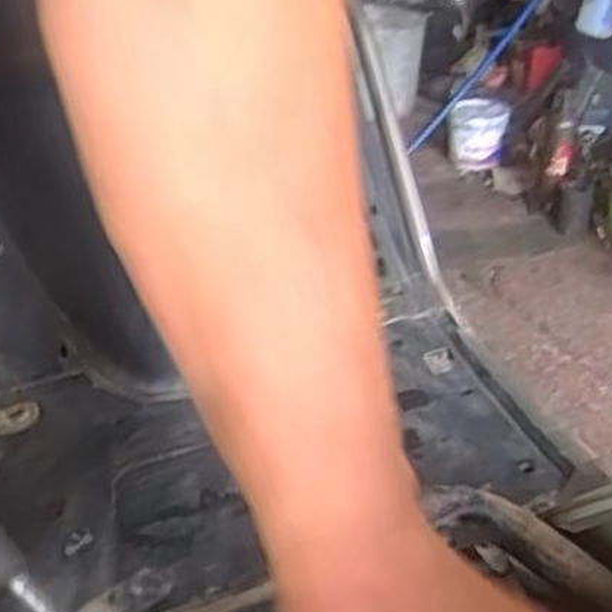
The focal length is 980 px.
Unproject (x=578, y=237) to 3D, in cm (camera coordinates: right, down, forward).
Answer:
(45.4, -11.4, 160.9)

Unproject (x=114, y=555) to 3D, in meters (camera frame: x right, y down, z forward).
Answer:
(-0.121, 0.158, 0.632)

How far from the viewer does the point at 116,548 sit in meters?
0.64

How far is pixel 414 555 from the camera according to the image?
0.27 metres

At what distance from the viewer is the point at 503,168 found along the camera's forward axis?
1789 millimetres

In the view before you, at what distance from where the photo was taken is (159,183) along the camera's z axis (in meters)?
0.28

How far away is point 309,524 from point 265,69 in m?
0.13

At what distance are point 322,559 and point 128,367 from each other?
1.899 feet

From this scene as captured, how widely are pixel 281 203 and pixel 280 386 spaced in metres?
0.05

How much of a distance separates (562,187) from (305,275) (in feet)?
4.79

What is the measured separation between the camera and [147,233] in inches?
11.19

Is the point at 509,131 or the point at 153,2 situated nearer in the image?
the point at 153,2

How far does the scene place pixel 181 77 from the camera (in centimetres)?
27.3

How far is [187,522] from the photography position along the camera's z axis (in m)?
0.65

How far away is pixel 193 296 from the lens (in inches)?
11.04

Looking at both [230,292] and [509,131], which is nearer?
[230,292]

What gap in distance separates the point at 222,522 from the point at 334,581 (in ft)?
1.30

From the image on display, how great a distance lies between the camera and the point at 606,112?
182.8 centimetres

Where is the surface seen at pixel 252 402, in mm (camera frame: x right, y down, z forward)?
(-15, 27, 274)
